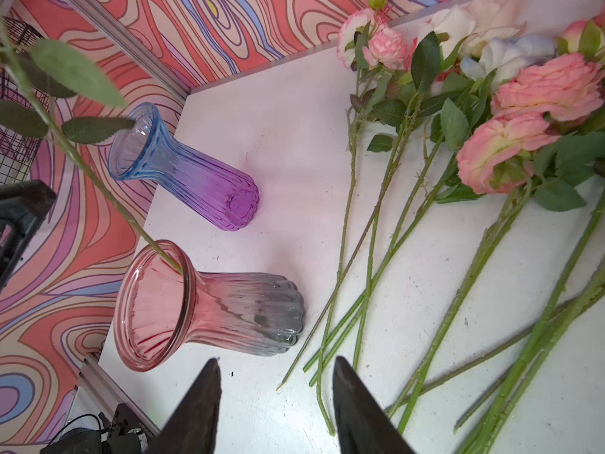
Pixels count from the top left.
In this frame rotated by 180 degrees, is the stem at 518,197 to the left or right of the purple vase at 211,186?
Left

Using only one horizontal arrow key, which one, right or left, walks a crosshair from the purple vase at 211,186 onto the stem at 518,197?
Right

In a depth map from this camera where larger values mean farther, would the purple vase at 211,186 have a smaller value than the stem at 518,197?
No

